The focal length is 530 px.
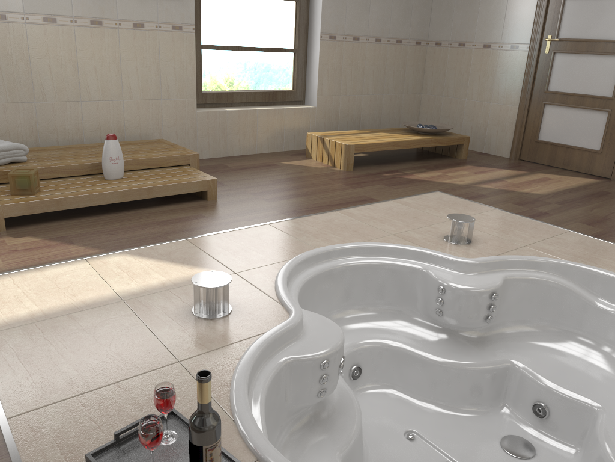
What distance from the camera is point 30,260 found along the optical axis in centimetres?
239

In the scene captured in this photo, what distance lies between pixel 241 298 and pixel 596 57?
13.1 ft

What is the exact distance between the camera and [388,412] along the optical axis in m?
2.50

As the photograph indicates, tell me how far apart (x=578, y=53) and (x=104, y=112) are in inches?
156

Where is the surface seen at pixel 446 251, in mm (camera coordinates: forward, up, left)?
(2742, -107, -716)

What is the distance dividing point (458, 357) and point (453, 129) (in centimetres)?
373

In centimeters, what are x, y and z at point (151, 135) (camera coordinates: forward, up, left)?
(422, 75, 123)

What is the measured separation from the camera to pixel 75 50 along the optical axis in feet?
12.2

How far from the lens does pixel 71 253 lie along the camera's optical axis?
2.48 metres

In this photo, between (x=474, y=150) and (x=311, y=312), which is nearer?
(x=311, y=312)

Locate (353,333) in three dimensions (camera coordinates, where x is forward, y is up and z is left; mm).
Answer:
(2687, -517, -232)

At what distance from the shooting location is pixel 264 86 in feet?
16.2

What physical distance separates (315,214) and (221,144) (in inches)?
68.3

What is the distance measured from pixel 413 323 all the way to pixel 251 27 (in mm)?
3158

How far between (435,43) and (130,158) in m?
3.75

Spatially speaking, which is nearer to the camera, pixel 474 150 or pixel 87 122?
pixel 87 122

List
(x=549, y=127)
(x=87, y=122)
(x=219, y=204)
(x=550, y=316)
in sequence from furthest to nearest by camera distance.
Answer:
(x=549, y=127), (x=87, y=122), (x=219, y=204), (x=550, y=316)

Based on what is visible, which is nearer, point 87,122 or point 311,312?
point 311,312

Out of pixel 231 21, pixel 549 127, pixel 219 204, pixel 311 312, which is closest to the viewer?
pixel 311 312

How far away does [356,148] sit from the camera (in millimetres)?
4352

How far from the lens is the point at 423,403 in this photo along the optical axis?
2.56 metres

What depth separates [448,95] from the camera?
5717 mm

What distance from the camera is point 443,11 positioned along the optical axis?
18.3 feet
